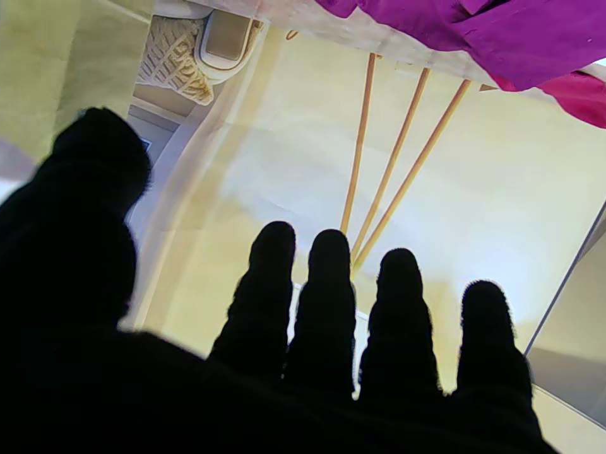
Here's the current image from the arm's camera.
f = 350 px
Prompt: Please tell me the depth of the shorts located at (506, 31) as seen from the camera. (Unit: m) Leave out the unit.
Response: 0.268

Prompt: Tell me the distance from the viewpoint to the red sock located at (584, 101). (Unit: m) Leave out the unit.
Response: 0.372

Prompt: Range to point (98, 89)? (Unit: m) Leave out the unit.
Response: 0.306

Prompt: Give me the range from the camera to point (505, 260). (Unit: m) Leave out the unit.
Response: 0.525

Prompt: Depth comparison between point (579, 190) and point (165, 311): which is farther?
Response: point (165, 311)

Prompt: Estimate, in the real 3D scene, the distance from point (579, 190) to the shorts located at (506, 31). (Unit: m) Leave out the unit.
Response: 0.321

Prompt: what depth is point (533, 280) at
(Unit: m) Leave out the unit.
Response: 0.511

Prompt: How far off is point (187, 217) from whoever took this picture? (Unit: m) Leave out the unit.
Response: 0.659

